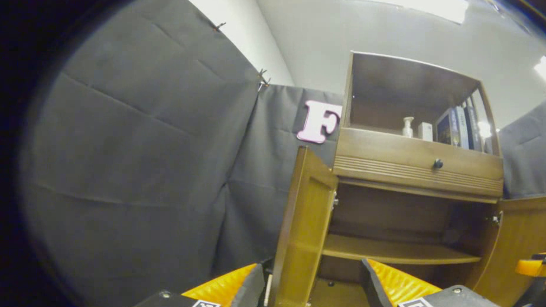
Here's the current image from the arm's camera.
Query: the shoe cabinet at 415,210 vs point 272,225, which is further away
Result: point 272,225
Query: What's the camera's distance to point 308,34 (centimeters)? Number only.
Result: 211
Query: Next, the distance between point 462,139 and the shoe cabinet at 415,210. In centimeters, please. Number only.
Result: 45
